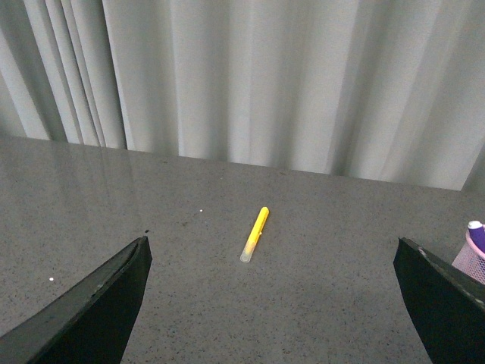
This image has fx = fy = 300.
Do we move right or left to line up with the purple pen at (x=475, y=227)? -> right
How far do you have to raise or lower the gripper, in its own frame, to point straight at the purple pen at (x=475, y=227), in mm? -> down 163
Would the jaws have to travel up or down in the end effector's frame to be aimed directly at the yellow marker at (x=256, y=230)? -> down
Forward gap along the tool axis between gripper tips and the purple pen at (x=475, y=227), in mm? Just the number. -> 221
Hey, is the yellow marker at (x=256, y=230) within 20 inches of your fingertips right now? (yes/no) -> yes
